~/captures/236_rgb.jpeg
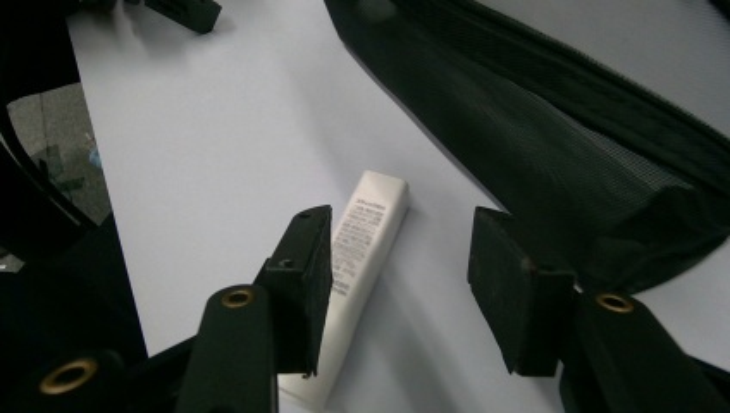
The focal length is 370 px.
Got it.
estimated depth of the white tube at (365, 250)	13.4cm
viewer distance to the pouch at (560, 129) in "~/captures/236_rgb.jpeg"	10.2cm
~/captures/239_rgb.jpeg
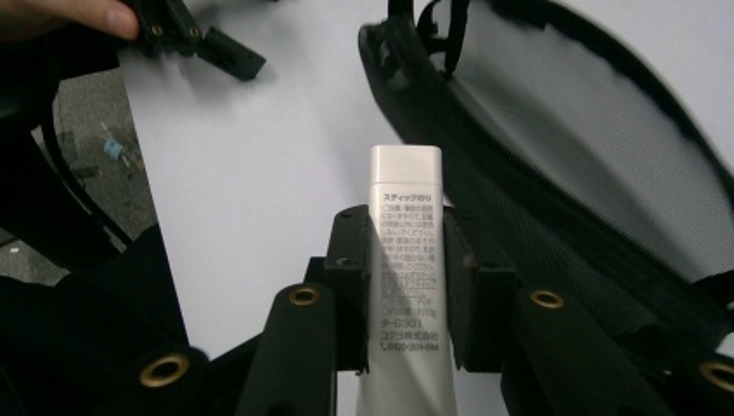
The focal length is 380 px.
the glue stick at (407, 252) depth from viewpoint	9.5cm
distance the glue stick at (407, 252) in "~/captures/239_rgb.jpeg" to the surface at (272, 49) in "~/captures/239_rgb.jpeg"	25.0cm
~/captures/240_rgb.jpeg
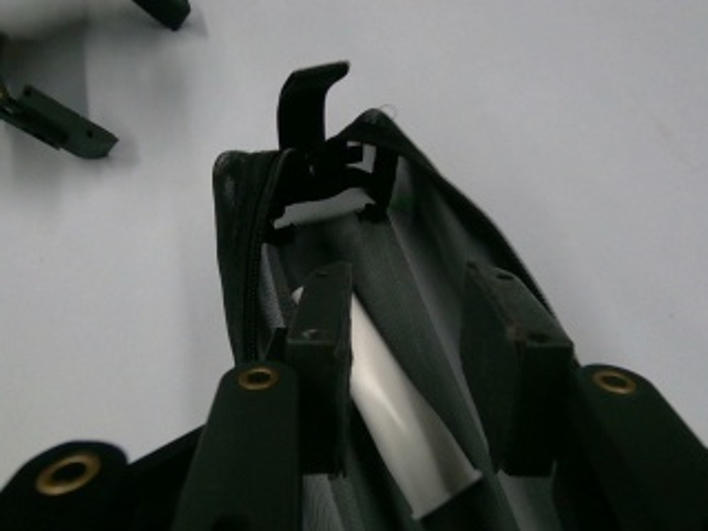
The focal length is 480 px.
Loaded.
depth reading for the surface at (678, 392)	17.9cm
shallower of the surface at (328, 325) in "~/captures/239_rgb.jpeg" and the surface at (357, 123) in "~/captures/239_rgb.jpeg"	The surface at (328, 325) in "~/captures/239_rgb.jpeg"
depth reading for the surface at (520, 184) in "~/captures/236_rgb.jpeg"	12.9cm
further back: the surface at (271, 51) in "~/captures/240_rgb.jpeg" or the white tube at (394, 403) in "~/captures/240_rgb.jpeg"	The surface at (271, 51) in "~/captures/240_rgb.jpeg"
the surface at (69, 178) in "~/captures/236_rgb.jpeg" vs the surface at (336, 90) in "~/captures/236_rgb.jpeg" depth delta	91.8cm
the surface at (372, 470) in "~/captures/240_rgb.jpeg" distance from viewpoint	17.0cm
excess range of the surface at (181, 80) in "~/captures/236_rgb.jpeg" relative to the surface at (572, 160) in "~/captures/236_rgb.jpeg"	12.7cm
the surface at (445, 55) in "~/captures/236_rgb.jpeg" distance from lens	12.1cm
